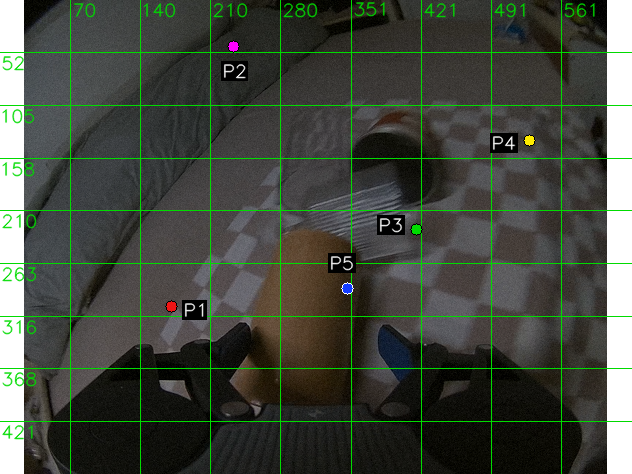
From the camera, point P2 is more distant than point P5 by 0.77 metres.
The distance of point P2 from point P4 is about 1.30 metres.
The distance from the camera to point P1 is 0.44 metres.
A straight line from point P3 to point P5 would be 0.11 metres long.
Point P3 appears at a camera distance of 0.23 metres.
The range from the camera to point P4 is 0.23 metres.
